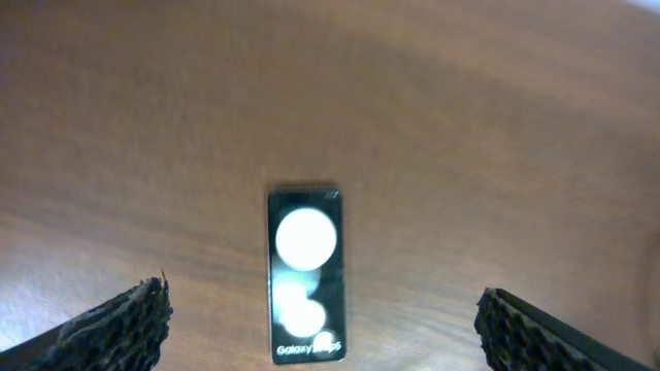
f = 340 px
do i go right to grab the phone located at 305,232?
Nope
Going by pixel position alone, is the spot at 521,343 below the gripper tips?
Yep
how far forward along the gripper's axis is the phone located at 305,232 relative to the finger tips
0.197 m
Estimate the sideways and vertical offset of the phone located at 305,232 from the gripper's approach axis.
Left 0.024 m, down 0.108 m
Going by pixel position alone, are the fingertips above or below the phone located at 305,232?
Below
